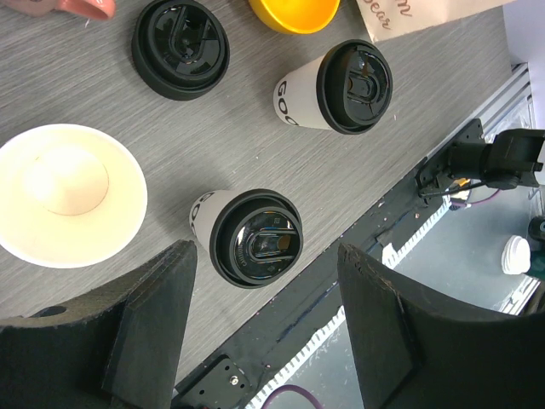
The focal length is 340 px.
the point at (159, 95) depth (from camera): 0.339 metres
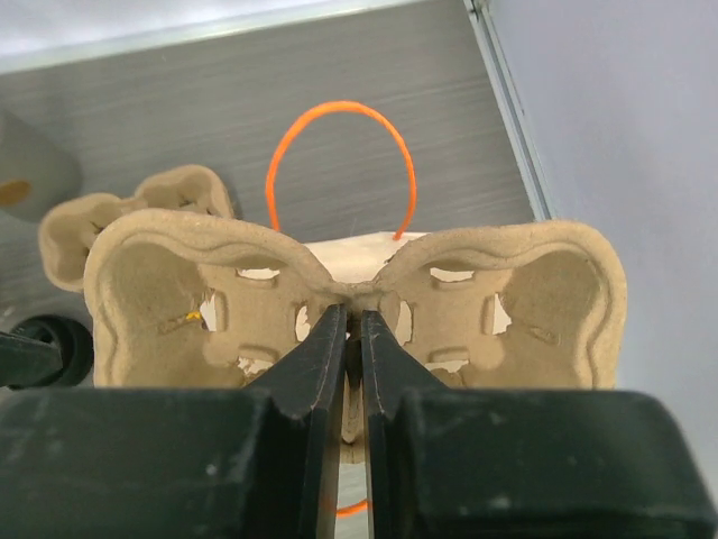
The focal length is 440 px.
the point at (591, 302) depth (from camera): 0.165 metres
